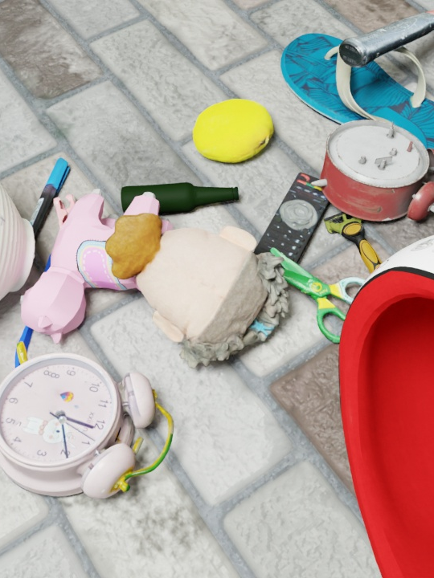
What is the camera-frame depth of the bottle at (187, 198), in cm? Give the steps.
Edges: (121, 202), (239, 194)
Real size parallel to the image plane ≈ 12.7 cm
Size in the image = √((239 - 121)² + (202 - 194)²) = 118 px
Focal length ≈ 740 px
Distance = focal length · real size / size in the image = 740 · 12.7 / 118 = 79.6 cm
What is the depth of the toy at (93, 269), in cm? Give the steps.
Edges: (102, 196), (53, 341)
Real size parallel to the image plane ≈ 14.9 cm
Size in the image = √((102 - 53)² + (341 - 196)²) = 153 px
Distance = focal length · real size / size in the image = 740 · 14.9 / 153 = 72.1 cm
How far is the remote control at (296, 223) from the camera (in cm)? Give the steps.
Edges: (300, 172), (256, 254)
Real size parallel to the image plane ≈ 9.8 cm
Size in the image = √((300 - 256)² + (254 - 172)²) = 93 px
Distance = focal length · real size / size in the image = 740 · 9.8 / 93 = 78.0 cm
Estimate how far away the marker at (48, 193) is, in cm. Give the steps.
Edges: (65, 160), (33, 229)
Real size parallel to the image plane ≈ 8.3 cm
Size in the image = √((65 - 33)² + (229 - 160)²) = 76 px
Distance = focal length · real size / size in the image = 740 · 8.3 / 76 = 80.8 cm
